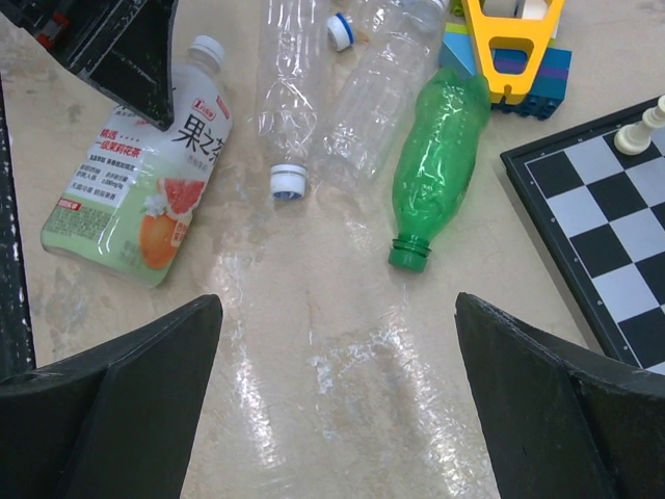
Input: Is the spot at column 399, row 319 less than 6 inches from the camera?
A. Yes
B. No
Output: B. No
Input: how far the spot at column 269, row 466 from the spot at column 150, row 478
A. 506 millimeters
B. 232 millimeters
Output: B. 232 millimeters
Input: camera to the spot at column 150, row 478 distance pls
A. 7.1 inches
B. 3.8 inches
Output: B. 3.8 inches
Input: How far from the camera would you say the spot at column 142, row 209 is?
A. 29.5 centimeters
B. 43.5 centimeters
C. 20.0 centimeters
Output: A. 29.5 centimeters
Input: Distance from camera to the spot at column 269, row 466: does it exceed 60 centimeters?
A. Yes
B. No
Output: B. No
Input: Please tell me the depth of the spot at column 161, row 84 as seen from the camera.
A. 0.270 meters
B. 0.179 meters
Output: A. 0.270 meters
